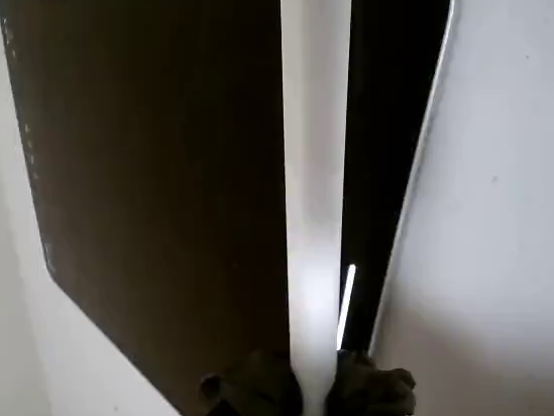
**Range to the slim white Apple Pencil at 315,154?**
I'd estimate 6.7 cm.

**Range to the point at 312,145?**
I'd estimate 6.7 cm.

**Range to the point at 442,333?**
I'd estimate 9.9 cm.

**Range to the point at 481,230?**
I'd estimate 8.7 cm.

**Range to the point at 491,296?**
I'd estimate 8.9 cm.

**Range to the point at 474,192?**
I'd estimate 8.6 cm.

